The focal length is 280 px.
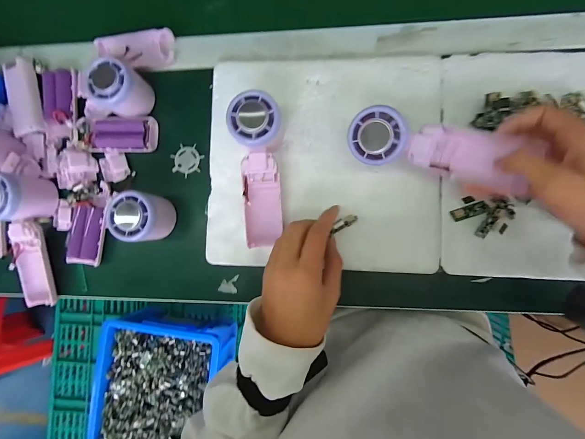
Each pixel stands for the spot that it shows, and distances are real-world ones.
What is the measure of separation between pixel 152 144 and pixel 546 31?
18.79 inches

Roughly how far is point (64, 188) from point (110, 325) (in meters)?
0.36

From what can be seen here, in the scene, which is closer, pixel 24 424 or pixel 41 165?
pixel 41 165

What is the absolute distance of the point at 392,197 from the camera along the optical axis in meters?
0.33

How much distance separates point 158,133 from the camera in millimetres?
366

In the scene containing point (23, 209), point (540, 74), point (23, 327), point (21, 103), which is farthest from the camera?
point (23, 327)

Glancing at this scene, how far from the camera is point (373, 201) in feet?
1.09

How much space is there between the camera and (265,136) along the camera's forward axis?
0.29 metres

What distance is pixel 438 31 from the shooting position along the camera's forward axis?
0.33m

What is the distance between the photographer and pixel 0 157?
1.140 feet

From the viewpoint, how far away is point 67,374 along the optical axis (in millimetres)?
734

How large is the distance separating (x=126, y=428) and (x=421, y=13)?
1.01m

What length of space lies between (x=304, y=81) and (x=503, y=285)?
33.6 centimetres

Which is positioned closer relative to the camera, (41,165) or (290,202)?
(290,202)

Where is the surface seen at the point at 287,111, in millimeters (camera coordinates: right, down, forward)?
(-6, -131, 342)

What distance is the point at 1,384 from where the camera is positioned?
3.736 feet

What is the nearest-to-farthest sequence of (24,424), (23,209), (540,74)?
(540,74) → (23,209) → (24,424)

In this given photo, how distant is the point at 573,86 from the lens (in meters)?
0.30

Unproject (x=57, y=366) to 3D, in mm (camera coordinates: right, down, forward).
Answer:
(-592, 370, 722)

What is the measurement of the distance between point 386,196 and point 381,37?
0.640ft

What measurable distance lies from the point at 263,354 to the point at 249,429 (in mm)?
76

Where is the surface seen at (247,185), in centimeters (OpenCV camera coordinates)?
(-5.1, -3.9, 32.2)

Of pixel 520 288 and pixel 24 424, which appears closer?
pixel 520 288
